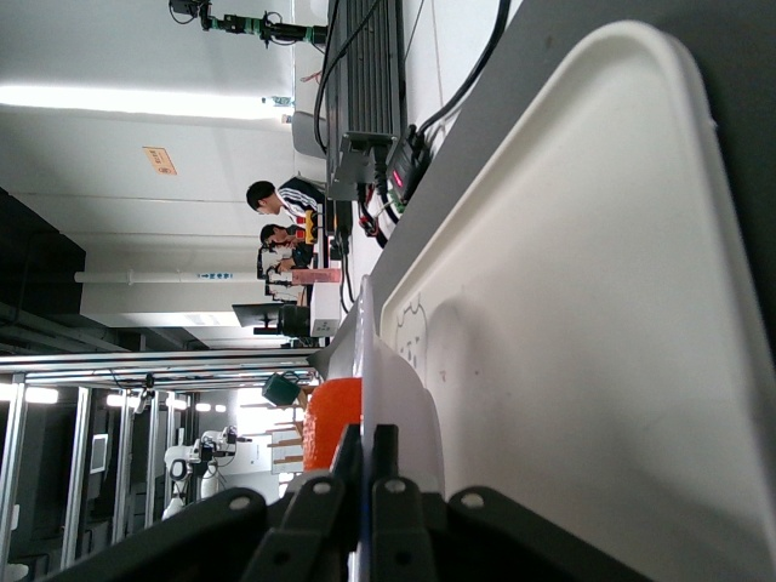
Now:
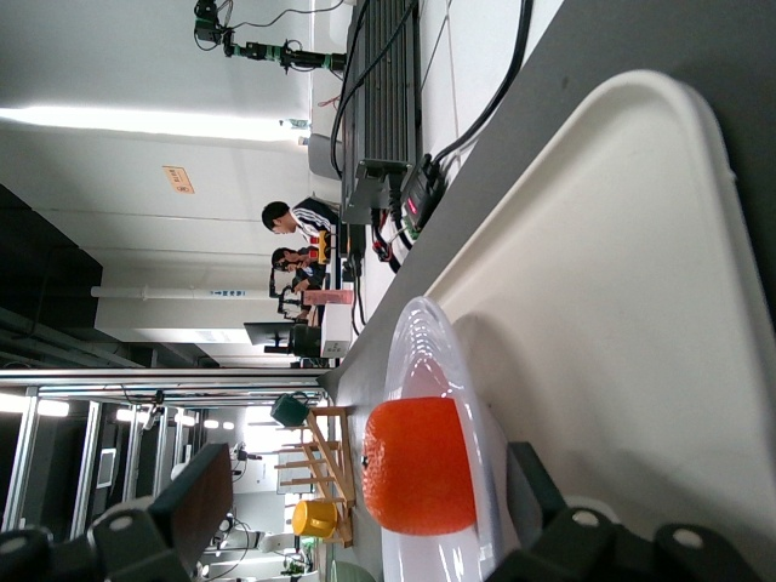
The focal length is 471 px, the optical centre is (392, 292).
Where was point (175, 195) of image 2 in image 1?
[157, 177]
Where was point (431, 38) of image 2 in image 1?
[413, 4]
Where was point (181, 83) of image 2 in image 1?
[158, 59]
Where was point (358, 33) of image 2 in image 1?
[339, 2]
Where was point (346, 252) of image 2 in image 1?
[333, 230]
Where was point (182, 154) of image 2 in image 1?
[163, 134]
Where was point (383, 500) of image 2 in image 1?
hidden
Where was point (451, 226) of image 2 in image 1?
[437, 196]
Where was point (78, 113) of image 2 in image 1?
[51, 92]
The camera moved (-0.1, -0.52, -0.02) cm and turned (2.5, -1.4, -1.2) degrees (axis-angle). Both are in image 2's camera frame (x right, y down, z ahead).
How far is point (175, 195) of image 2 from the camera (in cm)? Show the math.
In image 1: (157, 177)
Lens distortion: small
Without the rotation = (157, 177) rotated by (-2.5, 1.4, 1.2) degrees = (176, 195)
Parallax in x = 176 - 175 = 1 px, too small to triangulate
Depth ≈ 392.4 cm
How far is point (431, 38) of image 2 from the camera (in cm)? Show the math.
In image 1: (413, 4)
Lens distortion: small
Without the rotation = (413, 4) rotated by (-2.5, 1.4, 1.2) degrees = (430, 32)
Parallax in y = 32 - 38 = -6 px, too small to triangulate
Depth ≈ 43.1 cm
